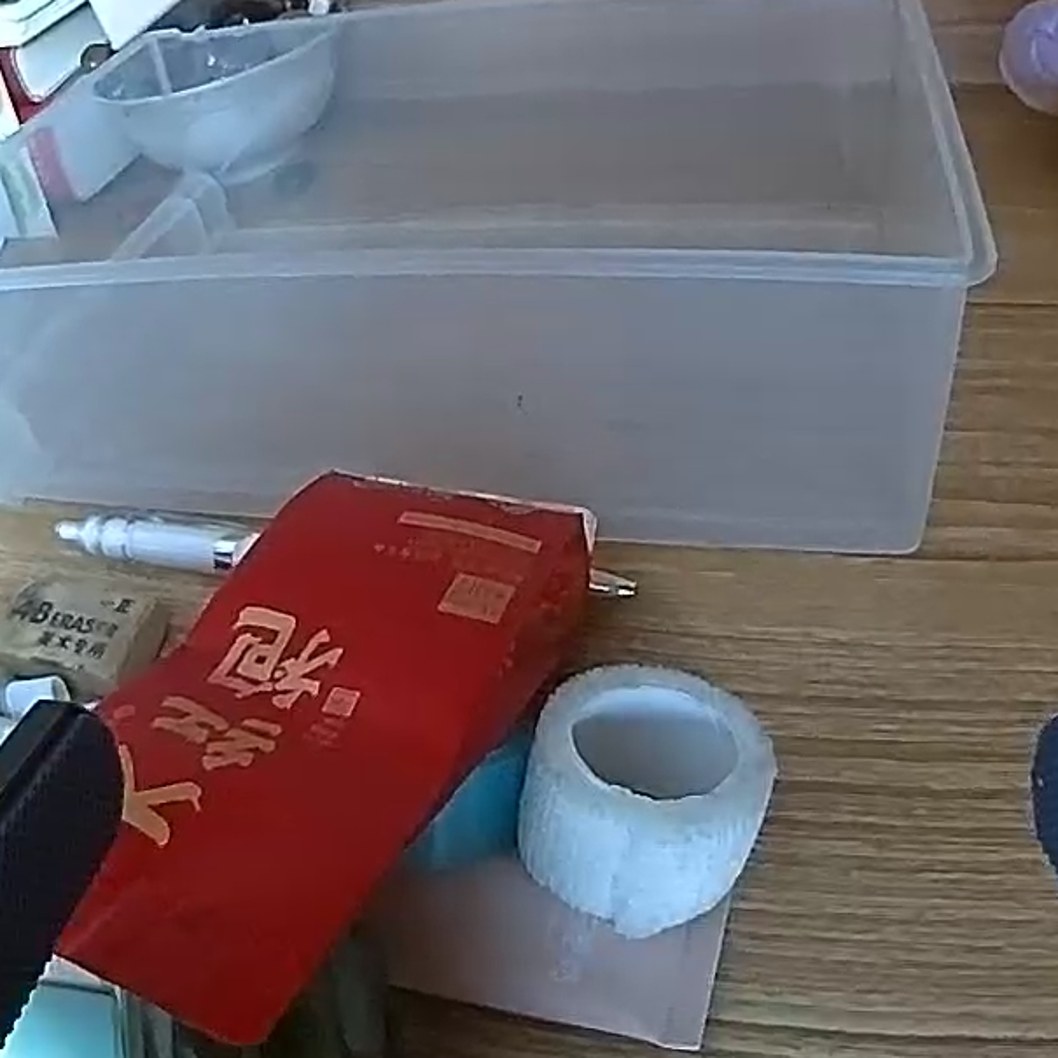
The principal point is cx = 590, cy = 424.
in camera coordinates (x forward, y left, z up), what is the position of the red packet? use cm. (16.9, 3.0, -3.4)
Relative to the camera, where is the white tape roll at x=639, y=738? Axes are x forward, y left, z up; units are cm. (17.0, -1.0, -5.3)
